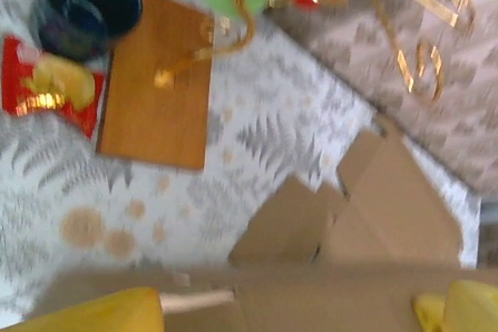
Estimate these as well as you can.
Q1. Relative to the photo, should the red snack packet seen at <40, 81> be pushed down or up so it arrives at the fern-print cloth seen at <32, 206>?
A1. down

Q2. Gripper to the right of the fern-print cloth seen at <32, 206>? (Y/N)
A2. Y

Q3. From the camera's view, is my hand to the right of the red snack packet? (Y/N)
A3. Y

